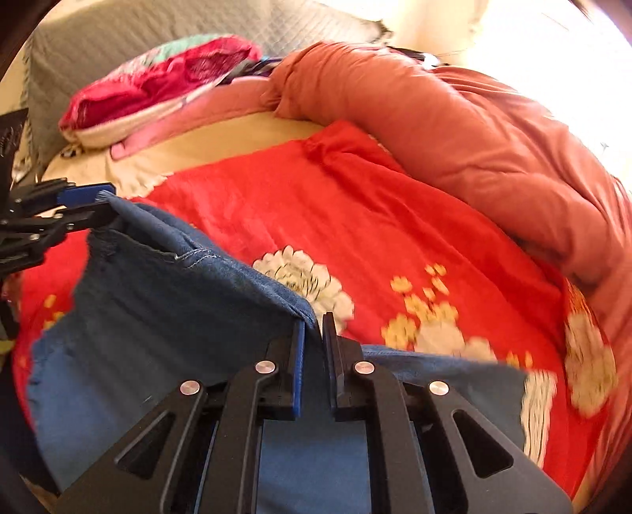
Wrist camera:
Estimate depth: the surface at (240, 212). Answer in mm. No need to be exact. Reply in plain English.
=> The distance between the lens and the surface at (240, 212) is 287 mm.
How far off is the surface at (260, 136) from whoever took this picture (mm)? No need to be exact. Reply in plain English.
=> The scene depth at the surface at (260, 136) is 504 mm.
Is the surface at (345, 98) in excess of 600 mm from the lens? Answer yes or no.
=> No
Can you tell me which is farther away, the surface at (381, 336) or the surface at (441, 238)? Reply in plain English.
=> When the surface at (381, 336) and the surface at (441, 238) are compared by camera distance, the farther is the surface at (441, 238).
